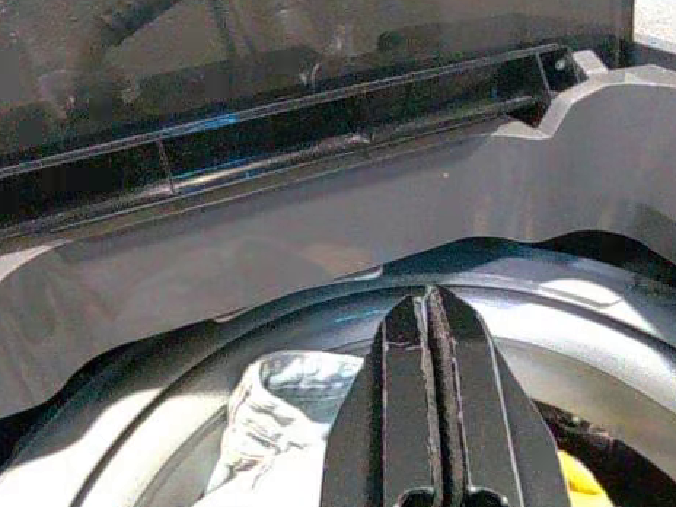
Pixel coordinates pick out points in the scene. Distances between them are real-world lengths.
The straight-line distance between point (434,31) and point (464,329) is 24.4 cm.
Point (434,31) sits 29.6 cm from the camera.
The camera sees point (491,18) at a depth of 30.2 cm.
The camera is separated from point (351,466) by 7.4 cm.
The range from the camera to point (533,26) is 31.1 cm.
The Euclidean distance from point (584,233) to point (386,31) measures 19.5 cm.
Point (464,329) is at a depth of 8.9 cm.
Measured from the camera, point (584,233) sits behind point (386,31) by 9.7 cm.
